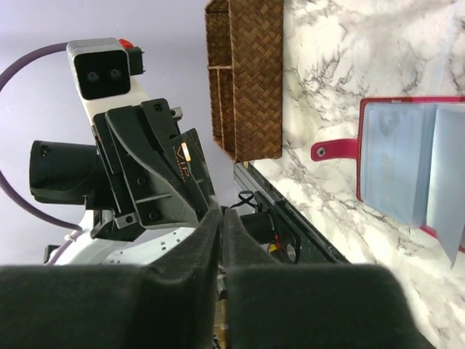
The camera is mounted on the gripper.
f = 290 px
Query: How far is the fingertip position from the card holder seen at (407, 152) in centimeters? A rough figure will do.
Result: About 16 cm
